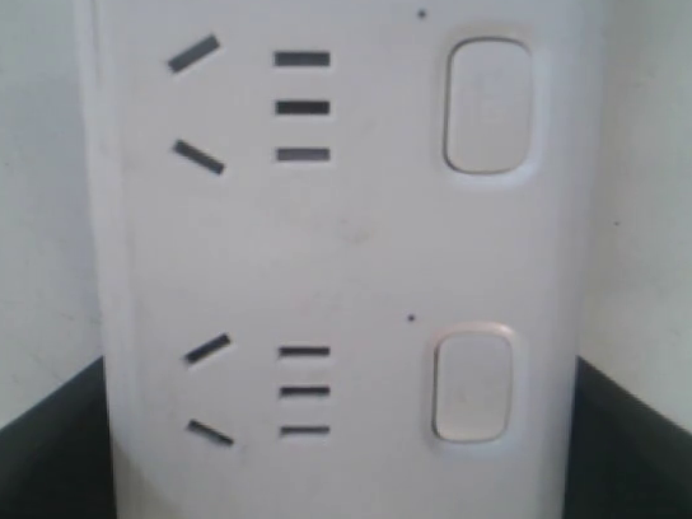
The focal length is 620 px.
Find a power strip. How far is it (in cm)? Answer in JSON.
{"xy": [344, 260], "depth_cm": 7.2}
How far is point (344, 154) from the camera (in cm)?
6.9
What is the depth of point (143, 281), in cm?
7.3
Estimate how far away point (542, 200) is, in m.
0.071
